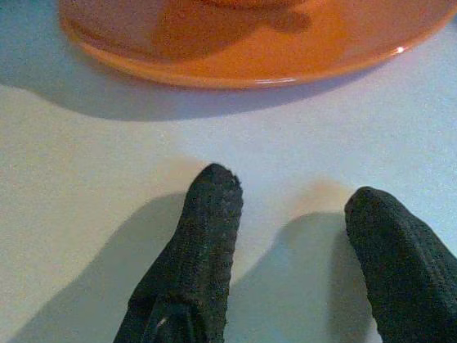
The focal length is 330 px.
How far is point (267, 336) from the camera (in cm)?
9.0
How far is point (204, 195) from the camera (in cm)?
8.9
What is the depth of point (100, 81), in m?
0.148
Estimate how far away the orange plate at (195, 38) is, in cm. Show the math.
Real size ≈ 15.6 cm
Edge pixels: (69, 38), (426, 38)
Size in the image = 426 - 69 = 357 px
Depth = focal length × real size / size in the image = 330 × 15.6 / 357 = 14.4 cm
